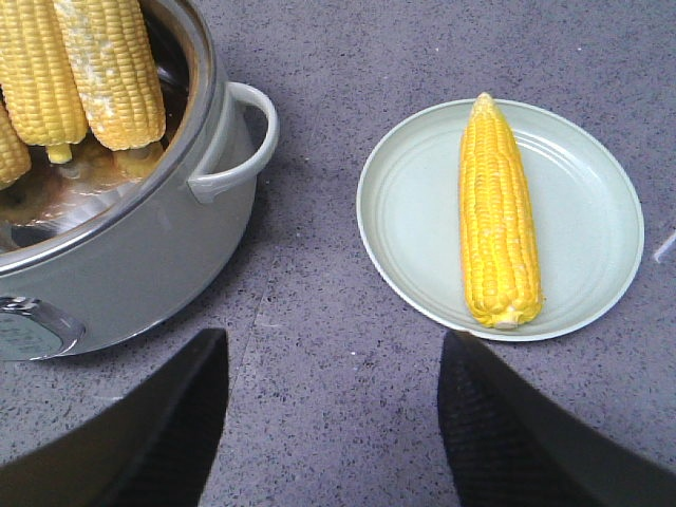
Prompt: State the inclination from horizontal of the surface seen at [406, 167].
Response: 17°

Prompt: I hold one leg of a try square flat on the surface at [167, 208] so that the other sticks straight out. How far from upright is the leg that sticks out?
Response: 86°

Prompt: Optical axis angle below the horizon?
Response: 63°

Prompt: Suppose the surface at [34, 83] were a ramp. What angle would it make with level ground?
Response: 48°

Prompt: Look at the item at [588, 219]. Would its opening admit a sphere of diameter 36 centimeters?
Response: Nope

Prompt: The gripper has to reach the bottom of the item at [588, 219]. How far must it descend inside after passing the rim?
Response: 2 centimeters

